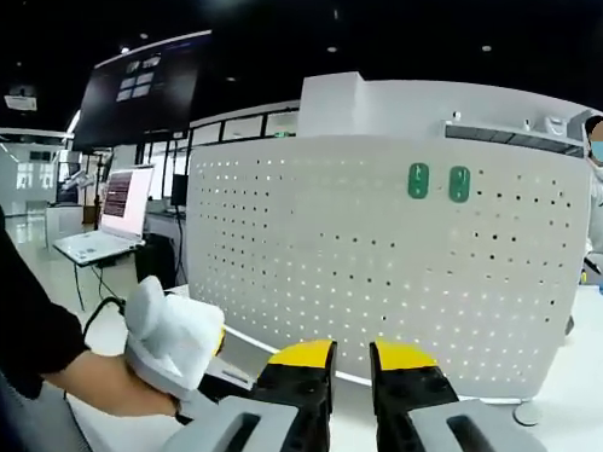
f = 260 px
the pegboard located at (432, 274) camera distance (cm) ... 28.4
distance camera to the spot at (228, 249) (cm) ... 46.6
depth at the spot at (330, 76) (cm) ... 275.8
